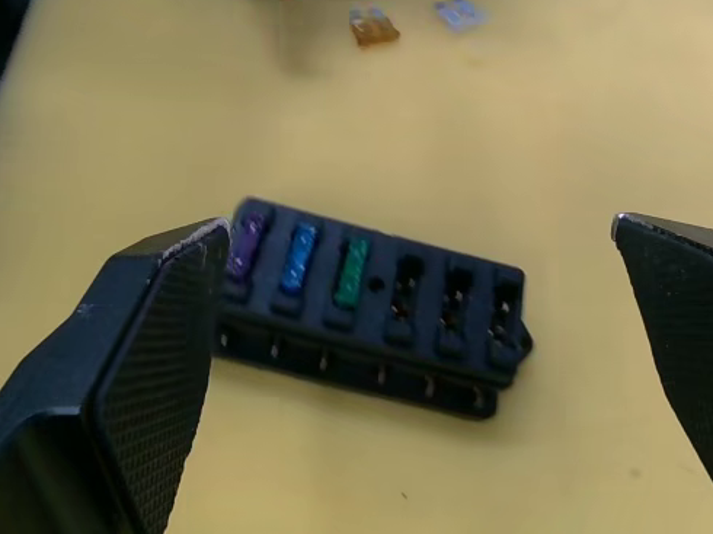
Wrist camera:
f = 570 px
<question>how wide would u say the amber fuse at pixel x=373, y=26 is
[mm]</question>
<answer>about 18 millimetres</answer>
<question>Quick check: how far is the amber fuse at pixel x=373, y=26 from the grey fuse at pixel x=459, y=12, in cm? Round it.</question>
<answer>about 4 centimetres</answer>
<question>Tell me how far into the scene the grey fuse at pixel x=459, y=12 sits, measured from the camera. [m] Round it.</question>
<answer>about 0.26 metres</answer>
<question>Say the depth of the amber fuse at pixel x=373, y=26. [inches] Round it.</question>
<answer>about 9 inches</answer>
